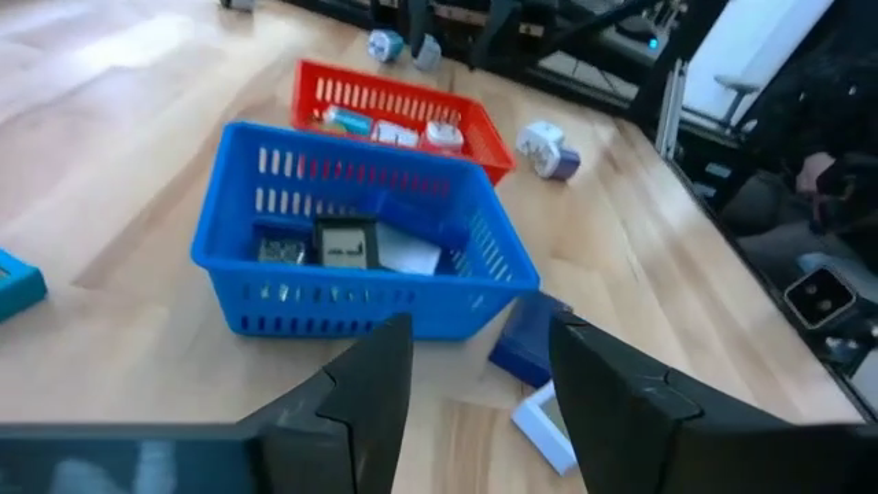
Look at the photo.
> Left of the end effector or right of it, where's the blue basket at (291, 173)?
Left
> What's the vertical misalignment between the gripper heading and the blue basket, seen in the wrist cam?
Up by 0.9 centimeters
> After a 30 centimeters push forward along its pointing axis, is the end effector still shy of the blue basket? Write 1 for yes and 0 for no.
0
